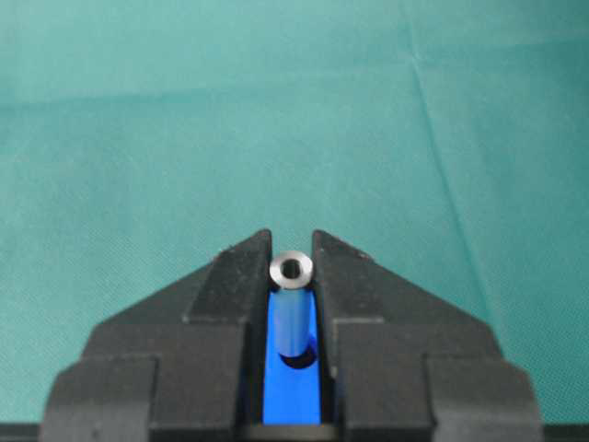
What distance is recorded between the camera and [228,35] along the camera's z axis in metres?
0.337

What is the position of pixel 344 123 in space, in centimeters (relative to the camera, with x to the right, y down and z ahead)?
(2.8, -5.4, 30.6)

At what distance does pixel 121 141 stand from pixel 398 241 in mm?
147

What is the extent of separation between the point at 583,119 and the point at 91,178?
0.818ft

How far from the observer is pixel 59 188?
0.289 metres

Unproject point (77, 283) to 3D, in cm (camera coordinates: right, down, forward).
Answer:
(-9.4, 2.4, 26.5)

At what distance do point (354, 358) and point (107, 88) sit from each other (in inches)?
10.74

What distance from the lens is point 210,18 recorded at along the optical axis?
344mm

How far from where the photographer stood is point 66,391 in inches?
3.11

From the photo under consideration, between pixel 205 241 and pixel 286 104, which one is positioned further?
pixel 286 104

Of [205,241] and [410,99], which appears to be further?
[410,99]

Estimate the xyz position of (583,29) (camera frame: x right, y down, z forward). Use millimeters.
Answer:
(164, -112, 335)

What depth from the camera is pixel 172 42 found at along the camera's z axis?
1.099ft

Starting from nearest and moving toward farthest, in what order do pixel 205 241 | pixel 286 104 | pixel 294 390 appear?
pixel 294 390, pixel 205 241, pixel 286 104

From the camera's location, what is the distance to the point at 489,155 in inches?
11.64

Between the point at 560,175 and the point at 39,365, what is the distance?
25.2 centimetres

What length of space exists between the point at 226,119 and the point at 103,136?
0.063m

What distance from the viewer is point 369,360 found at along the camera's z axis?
8.5 centimetres

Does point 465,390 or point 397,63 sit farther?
point 397,63

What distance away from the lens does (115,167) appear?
29.5cm

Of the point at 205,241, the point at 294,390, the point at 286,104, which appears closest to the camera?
the point at 294,390

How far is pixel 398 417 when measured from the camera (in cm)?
7.7

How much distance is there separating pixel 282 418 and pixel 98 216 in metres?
0.142
